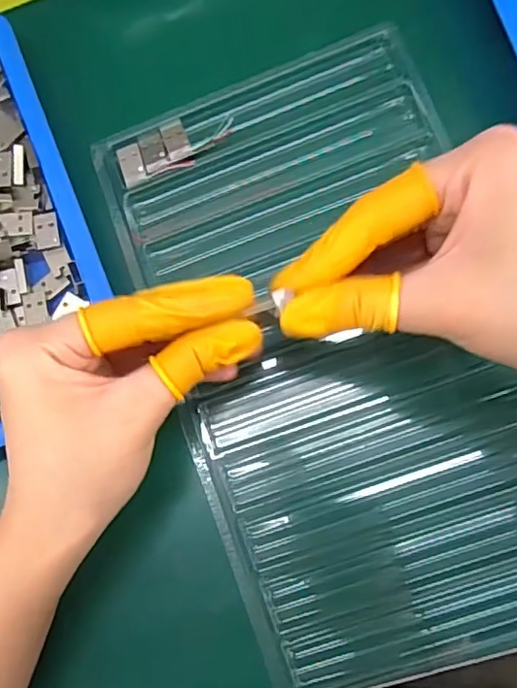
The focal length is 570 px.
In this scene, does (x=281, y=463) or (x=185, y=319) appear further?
(x=281, y=463)

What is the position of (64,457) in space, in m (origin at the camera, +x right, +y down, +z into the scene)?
(-0.069, 0.041, 0.192)

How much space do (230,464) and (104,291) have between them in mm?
102

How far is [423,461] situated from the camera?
0.280 m

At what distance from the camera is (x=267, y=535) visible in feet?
0.863

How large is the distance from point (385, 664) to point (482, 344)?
15.6 centimetres

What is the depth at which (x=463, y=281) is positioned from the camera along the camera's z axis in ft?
0.631

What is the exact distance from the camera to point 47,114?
0.286 m

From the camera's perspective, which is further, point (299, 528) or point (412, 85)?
point (412, 85)

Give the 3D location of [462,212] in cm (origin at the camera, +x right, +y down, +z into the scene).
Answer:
(6.4, -4.1, 19.6)

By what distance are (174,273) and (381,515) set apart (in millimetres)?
158

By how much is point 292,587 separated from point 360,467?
0.219 ft

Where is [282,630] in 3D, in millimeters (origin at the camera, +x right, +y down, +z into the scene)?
(11, 131, 249)

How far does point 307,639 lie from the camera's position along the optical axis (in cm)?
25.1

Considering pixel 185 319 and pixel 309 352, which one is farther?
pixel 309 352

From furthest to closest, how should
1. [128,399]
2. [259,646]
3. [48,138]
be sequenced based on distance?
[48,138] → [259,646] → [128,399]

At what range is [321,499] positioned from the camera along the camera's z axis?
10.82 inches

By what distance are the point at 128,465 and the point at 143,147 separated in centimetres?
17.2

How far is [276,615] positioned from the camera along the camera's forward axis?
250mm

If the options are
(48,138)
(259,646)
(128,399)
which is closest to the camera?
(128,399)

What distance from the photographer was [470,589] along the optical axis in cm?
26.2

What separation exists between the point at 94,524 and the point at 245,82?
9.19 inches

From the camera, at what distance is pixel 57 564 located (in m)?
0.200
